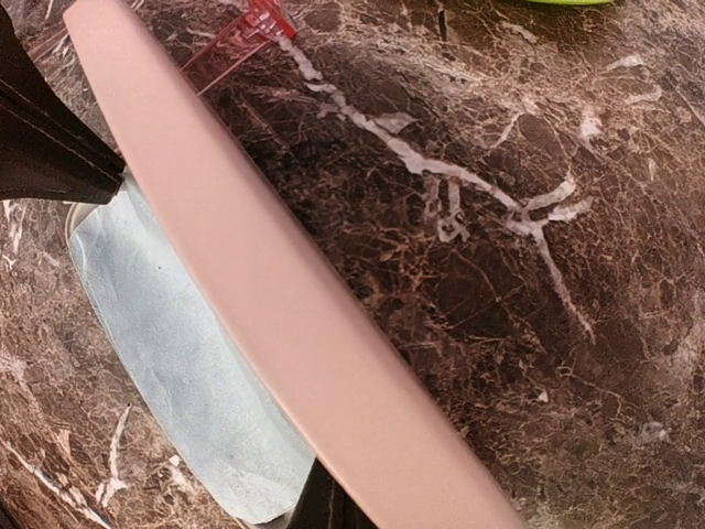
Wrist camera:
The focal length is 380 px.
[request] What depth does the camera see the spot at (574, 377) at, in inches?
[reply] Somewhere near 4.3 in.
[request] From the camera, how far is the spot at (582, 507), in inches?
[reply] The spot at (582, 507) sits about 4.1 in away.
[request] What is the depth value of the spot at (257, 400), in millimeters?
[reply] The spot at (257, 400) sits about 113 mm away.
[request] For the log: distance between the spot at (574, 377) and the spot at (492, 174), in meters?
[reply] Roughly 0.076 m in a straight line.
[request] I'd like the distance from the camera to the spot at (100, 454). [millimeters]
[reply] Roughly 143 mm from the viewpoint.
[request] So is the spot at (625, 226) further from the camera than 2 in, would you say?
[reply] Yes
